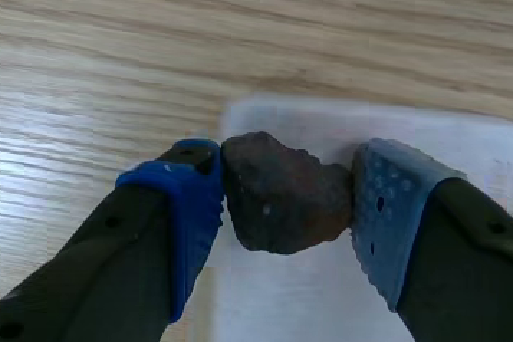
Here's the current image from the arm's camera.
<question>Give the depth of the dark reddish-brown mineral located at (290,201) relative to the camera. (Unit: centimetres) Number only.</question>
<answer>12.7</answer>
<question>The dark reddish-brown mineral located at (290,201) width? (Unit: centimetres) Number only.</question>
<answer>2.9</answer>
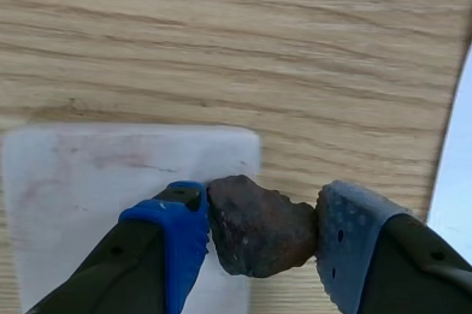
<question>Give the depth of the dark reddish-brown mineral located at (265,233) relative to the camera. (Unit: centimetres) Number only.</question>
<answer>12.8</answer>
